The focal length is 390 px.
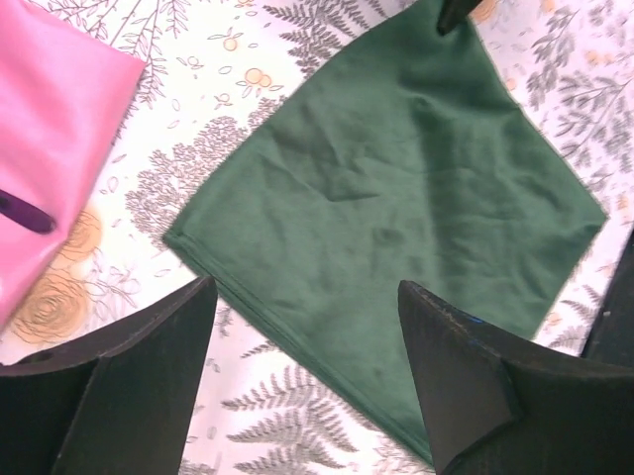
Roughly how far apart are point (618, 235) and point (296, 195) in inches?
11.30

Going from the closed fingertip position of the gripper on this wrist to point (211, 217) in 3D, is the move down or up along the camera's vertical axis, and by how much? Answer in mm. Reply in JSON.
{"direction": "up", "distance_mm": 32}

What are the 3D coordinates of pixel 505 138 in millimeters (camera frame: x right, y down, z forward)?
(151, -79, 297)

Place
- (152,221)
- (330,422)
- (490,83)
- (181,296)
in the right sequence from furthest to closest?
(490,83), (330,422), (152,221), (181,296)

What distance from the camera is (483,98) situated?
0.950 feet

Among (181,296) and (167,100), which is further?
(167,100)

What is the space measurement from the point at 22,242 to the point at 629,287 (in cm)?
44.5

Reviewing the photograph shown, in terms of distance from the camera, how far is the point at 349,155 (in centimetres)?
25.9

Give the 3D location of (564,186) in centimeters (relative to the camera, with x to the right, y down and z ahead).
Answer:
(20.9, -4.5, 31.5)

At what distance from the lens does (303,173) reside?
25.0 centimetres

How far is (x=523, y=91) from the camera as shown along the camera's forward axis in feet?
1.018

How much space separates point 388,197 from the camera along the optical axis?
264mm

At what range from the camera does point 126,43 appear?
0.225 m

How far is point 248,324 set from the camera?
0.763 ft

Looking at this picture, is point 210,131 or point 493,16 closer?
point 210,131

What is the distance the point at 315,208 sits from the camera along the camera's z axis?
250 millimetres

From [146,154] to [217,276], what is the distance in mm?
82

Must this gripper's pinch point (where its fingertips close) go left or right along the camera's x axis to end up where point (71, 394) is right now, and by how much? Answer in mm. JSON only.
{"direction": "left", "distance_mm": 36}

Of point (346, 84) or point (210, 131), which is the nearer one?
point (210, 131)

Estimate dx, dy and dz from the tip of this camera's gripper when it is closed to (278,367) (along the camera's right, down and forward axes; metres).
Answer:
(-0.017, 0.059, 0.087)

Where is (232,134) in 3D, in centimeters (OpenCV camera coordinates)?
(-4.7, -6.6, 23.9)

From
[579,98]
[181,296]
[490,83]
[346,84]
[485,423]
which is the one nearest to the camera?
[485,423]

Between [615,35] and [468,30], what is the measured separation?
174mm

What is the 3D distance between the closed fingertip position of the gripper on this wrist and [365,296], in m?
0.113

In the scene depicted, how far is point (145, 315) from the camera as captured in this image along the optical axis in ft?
0.336

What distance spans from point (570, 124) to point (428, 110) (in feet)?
0.463

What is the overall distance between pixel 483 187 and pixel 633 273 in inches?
6.66
